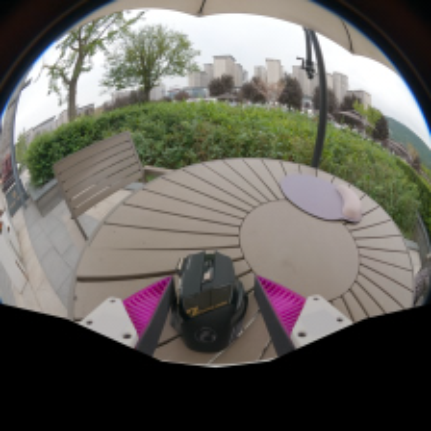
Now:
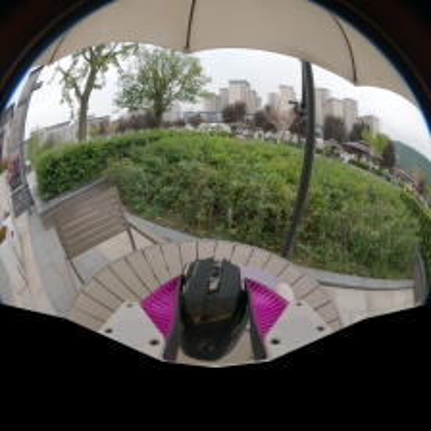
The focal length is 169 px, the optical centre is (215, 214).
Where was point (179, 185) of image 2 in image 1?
[182, 145]
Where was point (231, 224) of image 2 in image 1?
hidden
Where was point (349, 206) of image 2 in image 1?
[352, 161]
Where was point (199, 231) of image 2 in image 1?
hidden
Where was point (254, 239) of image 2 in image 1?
hidden
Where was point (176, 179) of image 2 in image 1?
[178, 140]
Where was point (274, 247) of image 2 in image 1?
hidden
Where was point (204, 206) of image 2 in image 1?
hidden
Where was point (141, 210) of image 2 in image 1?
hidden
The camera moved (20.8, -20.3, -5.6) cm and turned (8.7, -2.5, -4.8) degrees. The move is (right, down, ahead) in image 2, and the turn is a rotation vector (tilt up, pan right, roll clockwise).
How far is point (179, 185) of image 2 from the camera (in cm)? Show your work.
In image 1: (182, 145)
Lens distortion: too large to triangulate
Depth by eye: about 214.1 cm
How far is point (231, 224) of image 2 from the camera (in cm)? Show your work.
In image 1: hidden, so can't triangulate
Depth by eye: about 185.5 cm
